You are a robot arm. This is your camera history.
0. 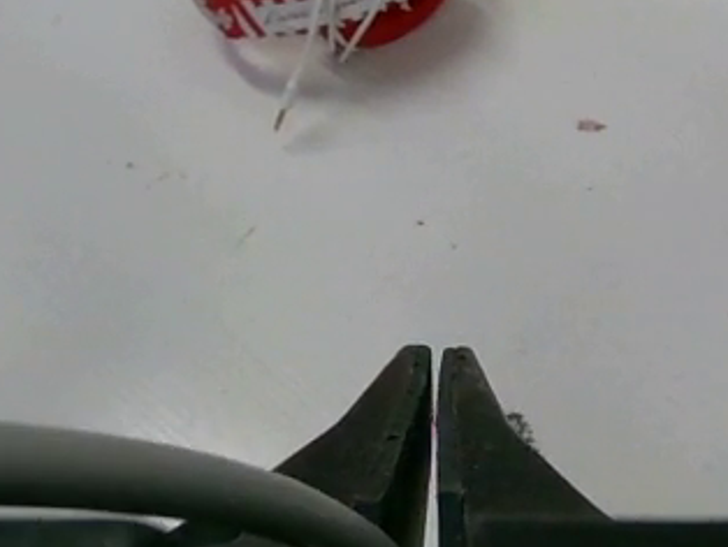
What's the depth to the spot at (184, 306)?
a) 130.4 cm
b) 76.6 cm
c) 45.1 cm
c) 45.1 cm
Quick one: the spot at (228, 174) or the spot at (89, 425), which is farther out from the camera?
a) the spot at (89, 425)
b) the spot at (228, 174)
b) the spot at (228, 174)
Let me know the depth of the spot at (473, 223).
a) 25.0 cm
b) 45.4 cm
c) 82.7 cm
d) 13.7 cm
b) 45.4 cm
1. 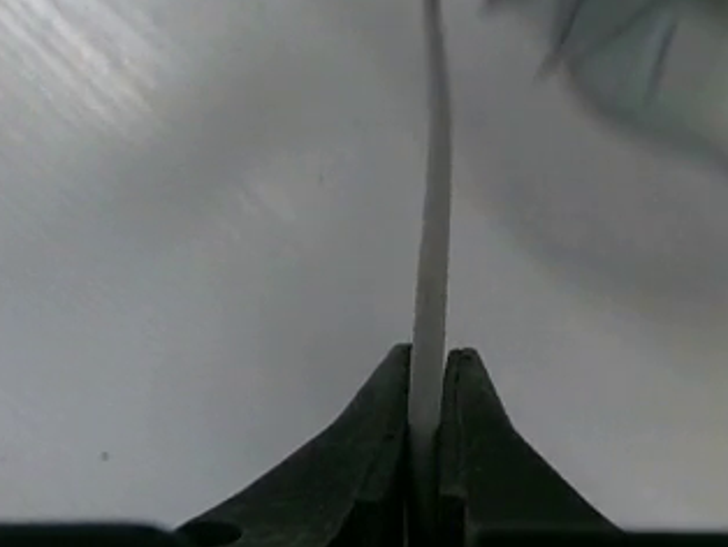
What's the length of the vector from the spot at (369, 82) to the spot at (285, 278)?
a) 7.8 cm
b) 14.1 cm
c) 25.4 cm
a) 7.8 cm
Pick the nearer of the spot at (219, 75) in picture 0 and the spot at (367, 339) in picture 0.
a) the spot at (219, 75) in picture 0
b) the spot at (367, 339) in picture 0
b) the spot at (367, 339) in picture 0
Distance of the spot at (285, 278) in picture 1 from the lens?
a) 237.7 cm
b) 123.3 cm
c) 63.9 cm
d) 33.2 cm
d) 33.2 cm
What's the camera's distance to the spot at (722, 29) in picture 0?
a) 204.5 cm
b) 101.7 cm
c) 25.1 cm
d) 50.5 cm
d) 50.5 cm
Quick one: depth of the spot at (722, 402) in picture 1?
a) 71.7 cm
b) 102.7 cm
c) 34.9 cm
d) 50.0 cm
c) 34.9 cm
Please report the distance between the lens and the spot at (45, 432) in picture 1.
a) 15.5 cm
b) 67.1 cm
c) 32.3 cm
c) 32.3 cm
